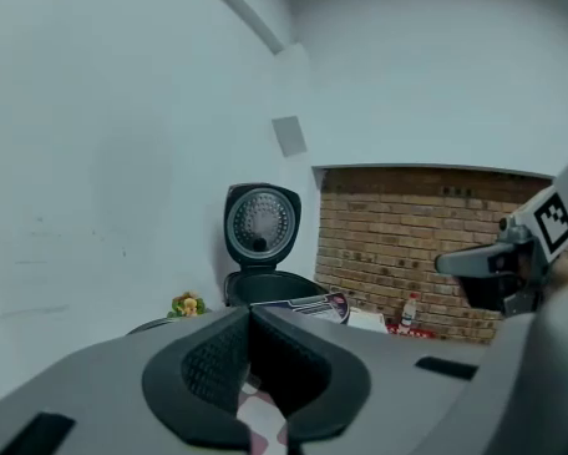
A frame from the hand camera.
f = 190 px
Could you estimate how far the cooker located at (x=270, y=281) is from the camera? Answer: Around 60.0 cm
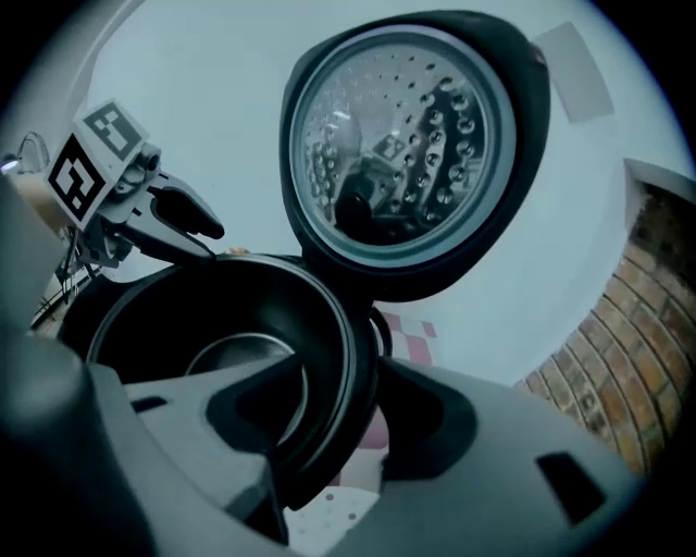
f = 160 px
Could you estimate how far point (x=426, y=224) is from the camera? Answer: Around 11.5 cm
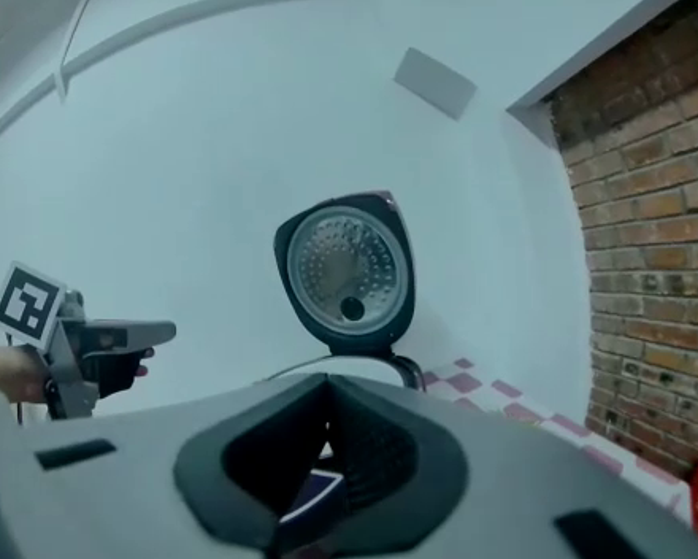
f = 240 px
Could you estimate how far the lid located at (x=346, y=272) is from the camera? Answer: Around 41.9 cm
